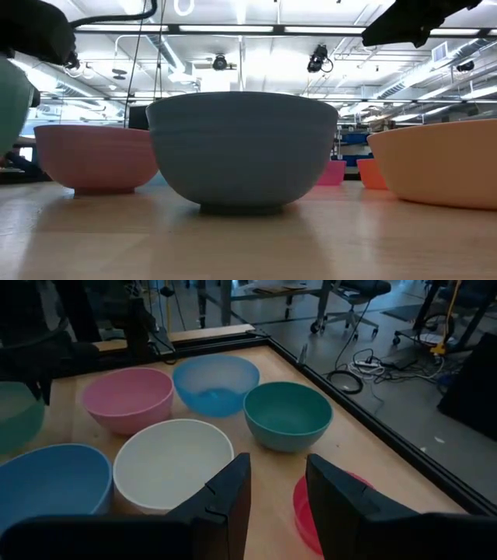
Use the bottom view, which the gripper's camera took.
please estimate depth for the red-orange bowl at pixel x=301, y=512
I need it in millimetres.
About 349 mm from the camera.
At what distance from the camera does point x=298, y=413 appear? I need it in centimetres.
Its depth is about 48.4 cm.
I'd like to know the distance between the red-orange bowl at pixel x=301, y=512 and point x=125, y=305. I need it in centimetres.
About 54.6 cm.
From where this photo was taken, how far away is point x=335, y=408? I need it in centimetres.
Point x=335, y=408 sits about 55.1 cm away.
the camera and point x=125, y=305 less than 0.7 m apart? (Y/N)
Y
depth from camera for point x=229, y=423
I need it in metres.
Close to 0.492 m.
